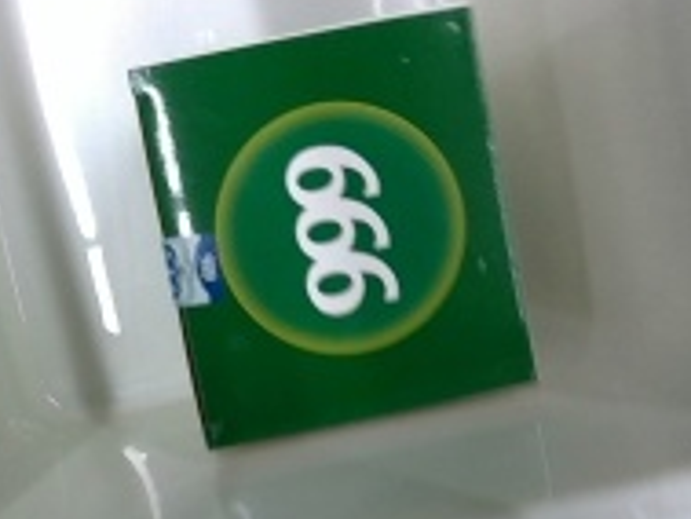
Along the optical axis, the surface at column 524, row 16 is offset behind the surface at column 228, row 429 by 0.09 m.
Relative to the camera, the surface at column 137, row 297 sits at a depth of 0.24 m.
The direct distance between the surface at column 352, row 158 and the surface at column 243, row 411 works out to 0.06 m.
